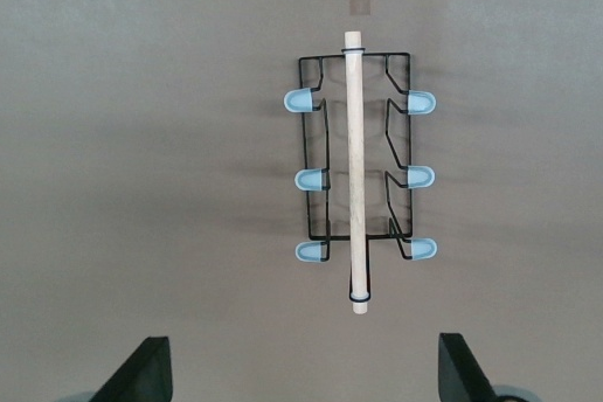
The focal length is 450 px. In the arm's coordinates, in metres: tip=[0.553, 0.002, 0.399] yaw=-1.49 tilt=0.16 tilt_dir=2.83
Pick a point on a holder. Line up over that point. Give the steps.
Holder: at (355, 167)
Where the gripper would land: (347, 145)
Gap right in the picture ≈ 0.013 m
Gap up in the picture ≈ 0.013 m (as if seen from straight overhead; perspective puts the point's pixel below the landing spot)
Picture right, in the arm's axes = (cos(yaw), sin(yaw)) = (cos(-1.49), sin(-1.49)) = (0.081, -0.997)
Picture up, in the arm's axes = (-sin(yaw), cos(yaw)) = (0.997, 0.081)
Move = gap right × picture right + gap up × picture up = 0.013 × (0.081, -0.997) + 0.013 × (0.997, 0.081) = (0.014, -0.012) m
New position = tip + move = (0.553, 0.002) + (0.014, -0.012) = (0.567, -0.010) m
Length of the move = √(0.014² + (-0.012)²) = 0.018 m
Lined up to begin with (within 0.02 m)? 0.018 < 0.02, so yes
